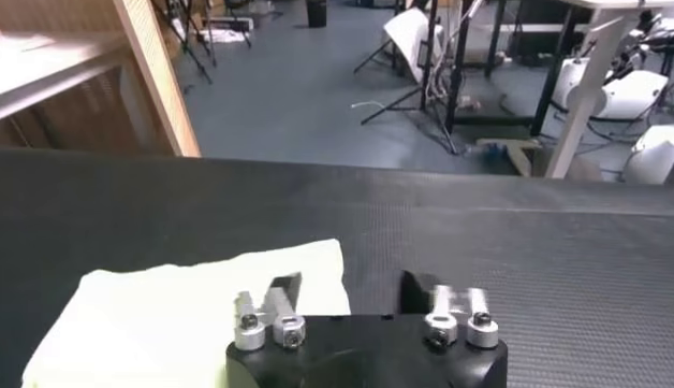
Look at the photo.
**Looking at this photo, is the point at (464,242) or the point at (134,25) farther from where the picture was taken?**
the point at (134,25)

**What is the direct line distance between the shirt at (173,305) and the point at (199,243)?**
about 4.6 cm

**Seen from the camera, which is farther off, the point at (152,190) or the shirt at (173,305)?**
the point at (152,190)

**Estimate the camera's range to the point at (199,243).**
about 25.7 cm

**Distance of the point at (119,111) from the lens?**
about 97.9 cm

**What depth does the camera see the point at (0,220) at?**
about 28.7 cm

